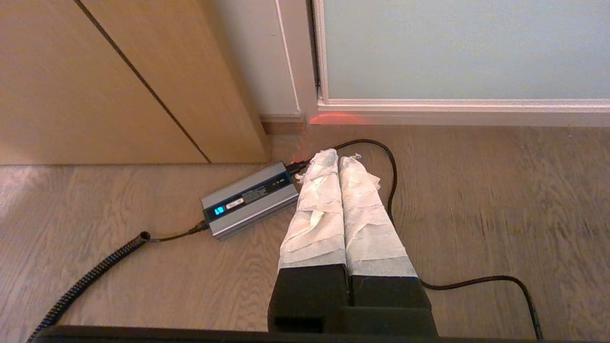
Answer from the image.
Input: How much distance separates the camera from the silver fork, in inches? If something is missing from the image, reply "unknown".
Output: unknown
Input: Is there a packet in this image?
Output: no
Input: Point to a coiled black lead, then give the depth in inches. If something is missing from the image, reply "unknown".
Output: 90,274, 28.2in
